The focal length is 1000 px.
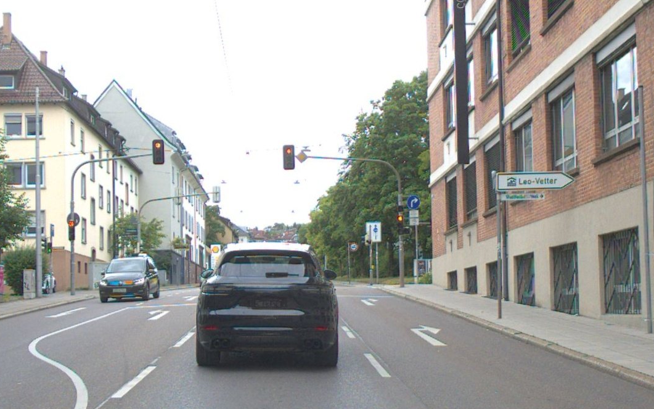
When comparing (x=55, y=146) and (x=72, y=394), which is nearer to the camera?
(x=72, y=394)

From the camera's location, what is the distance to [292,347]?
12948 millimetres

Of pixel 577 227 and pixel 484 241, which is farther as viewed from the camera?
pixel 484 241

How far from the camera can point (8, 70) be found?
6303 cm

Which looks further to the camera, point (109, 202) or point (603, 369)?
point (109, 202)

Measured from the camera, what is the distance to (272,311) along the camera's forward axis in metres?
12.8

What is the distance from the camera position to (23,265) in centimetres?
4121

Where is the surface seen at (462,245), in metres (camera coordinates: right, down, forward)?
(5.10, 1.48, 37.61)

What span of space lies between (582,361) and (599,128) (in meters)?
7.87

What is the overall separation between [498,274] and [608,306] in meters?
11.4

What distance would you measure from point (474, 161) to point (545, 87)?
33.5ft

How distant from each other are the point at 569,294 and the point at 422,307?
6204 mm

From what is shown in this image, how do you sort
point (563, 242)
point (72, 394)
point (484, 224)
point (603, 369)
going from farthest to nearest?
1. point (484, 224)
2. point (563, 242)
3. point (603, 369)
4. point (72, 394)

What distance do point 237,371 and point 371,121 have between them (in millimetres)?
57838

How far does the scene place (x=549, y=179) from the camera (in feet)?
74.7

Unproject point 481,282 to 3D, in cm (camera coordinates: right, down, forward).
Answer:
(523, 251, 3384)

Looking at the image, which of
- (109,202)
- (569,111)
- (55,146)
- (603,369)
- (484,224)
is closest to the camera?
(603,369)

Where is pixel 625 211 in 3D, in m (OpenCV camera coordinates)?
(5.82, 0.13, 19.54)

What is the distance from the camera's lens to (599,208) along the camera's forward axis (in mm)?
21053

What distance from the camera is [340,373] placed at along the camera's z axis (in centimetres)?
1303

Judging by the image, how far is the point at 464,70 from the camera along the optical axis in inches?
1335

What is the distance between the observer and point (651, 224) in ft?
58.8

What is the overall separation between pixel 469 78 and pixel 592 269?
1675 centimetres
